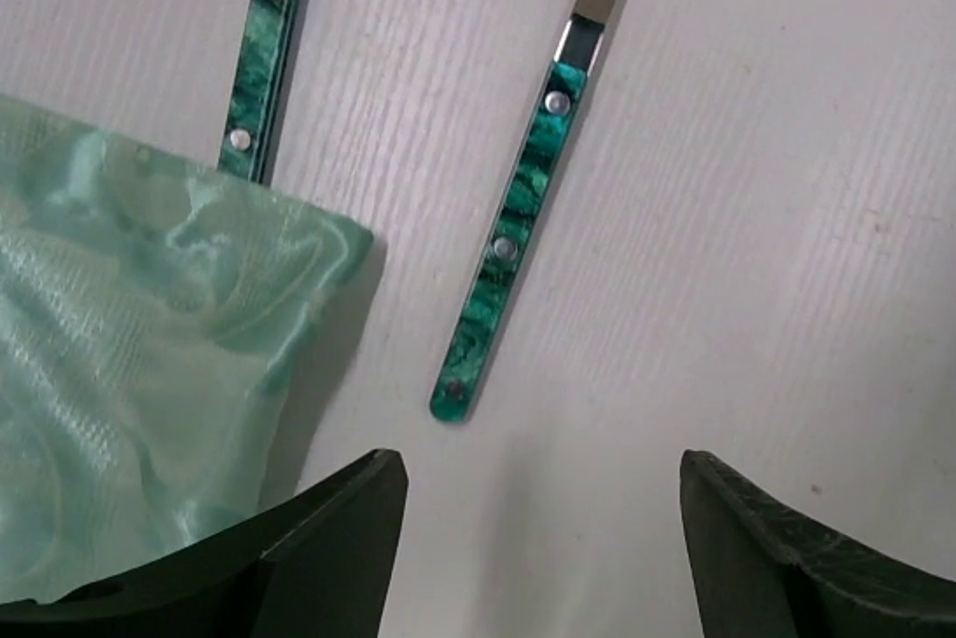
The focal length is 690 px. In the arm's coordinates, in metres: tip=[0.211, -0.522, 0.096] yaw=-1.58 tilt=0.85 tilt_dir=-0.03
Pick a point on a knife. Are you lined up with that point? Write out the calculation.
Knife: at (486, 301)
Where the gripper would land if lowered vertically: (543, 430)
Offset right in the image ≈ -0.017 m
Offset up in the image ≈ 0.041 m
Image right, in the arm's axes = (cos(yaw), sin(yaw)) = (cos(-1.58), sin(-1.58)) = (-0.009, -1.000)
Image up, in the arm's axes = (-sin(yaw), cos(yaw)) = (1.000, -0.009)
Move = offset right × image right + offset up × image up = -0.017 × (-0.009, -1.000) + 0.041 × (1.000, -0.009) = (0.041, 0.017) m
New position = tip + move = (0.211, -0.522) + (0.041, 0.017) = (0.252, -0.505) m
Length of the move = √(0.041² + 0.017²) = 0.044 m
Lined up (within 0.02 m)? 0.044 ≥ 0.02, so no
